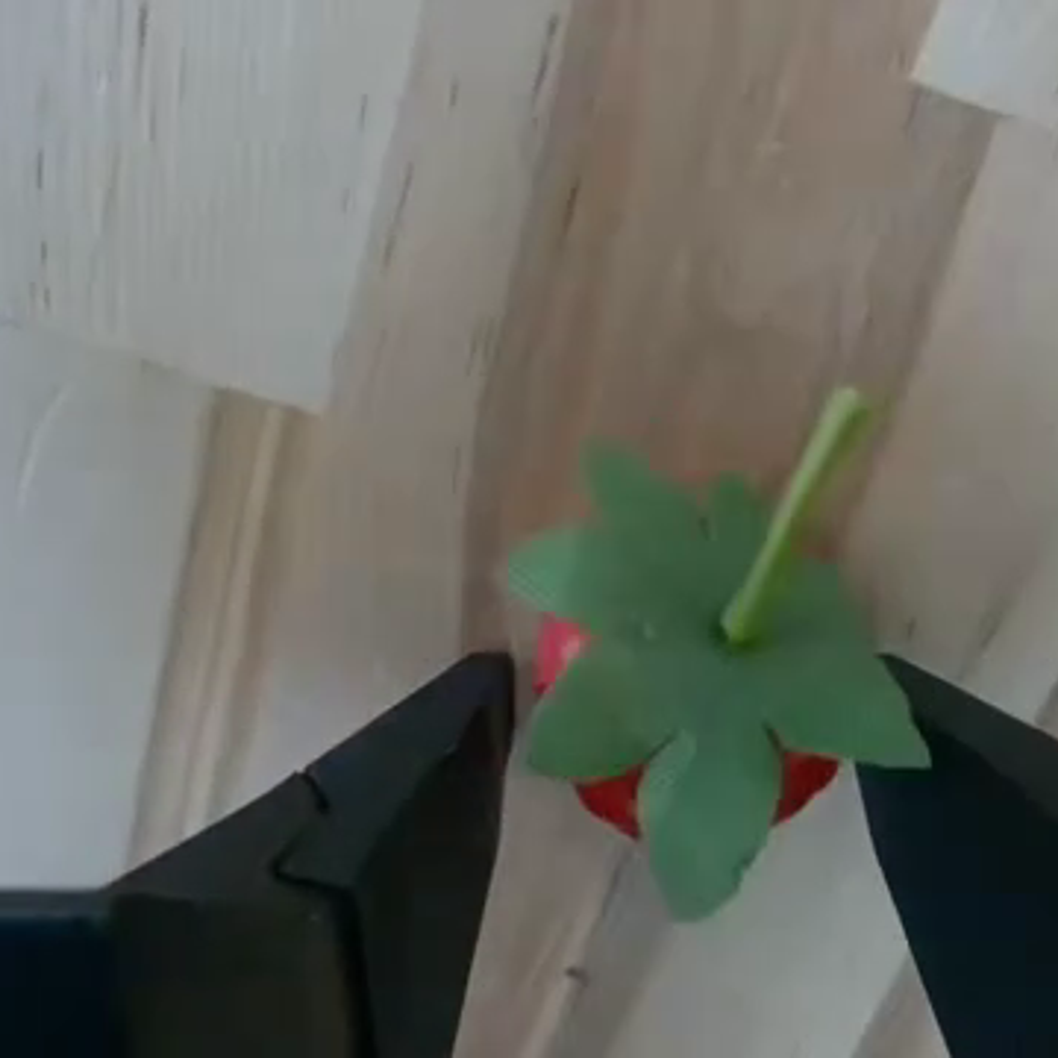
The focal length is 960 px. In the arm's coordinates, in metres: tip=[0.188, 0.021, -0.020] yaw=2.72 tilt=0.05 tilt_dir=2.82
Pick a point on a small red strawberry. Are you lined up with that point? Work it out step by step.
Small red strawberry: at (689, 706)
Going straight down, the gripper lands at: (698, 705)
Offset right in the image ≈ -0.004 m
Offset up in the image ≈ 0.011 m
Image right, in the arm's axes = (cos(yaw), sin(yaw)) = (cos(2.72), sin(2.72)) = (-0.912, 0.409)
Image up, in the arm's axes = (-sin(yaw), cos(yaw)) = (-0.409, -0.912)
Move = offset right × image right + offset up × image up = -0.004 × (-0.912, 0.409) + 0.011 × (-0.409, -0.912) = (-0.001, -0.012) m
Goal = tip + move = (0.188, 0.021) + (-0.001, -0.012) = (0.187, 0.009) m
Distance to move = √((-0.001)² + (-0.012)²) = 0.012 m
Lined up (within 0.02 m)? 0.012 < 0.02, so yes
